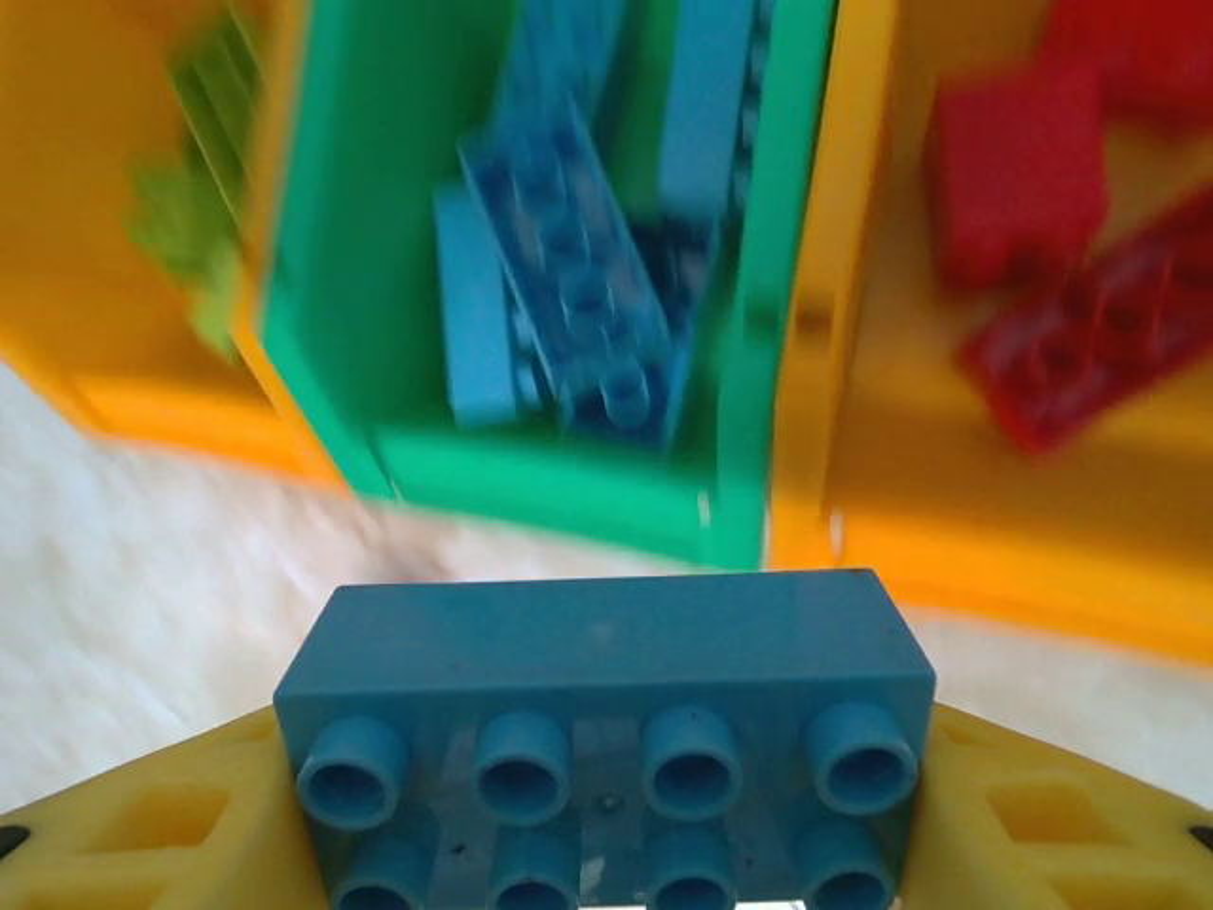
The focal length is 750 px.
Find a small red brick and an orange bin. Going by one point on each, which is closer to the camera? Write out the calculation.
Small red brick: pixel (1016, 179), depth ≈ 16.3 cm
Orange bin: pixel (899, 478), depth ≈ 20.0 cm
Comparison: 16.3 < 20.0
Answer: small red brick
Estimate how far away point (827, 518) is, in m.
0.16
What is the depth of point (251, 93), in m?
0.23
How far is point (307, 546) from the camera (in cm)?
26.8
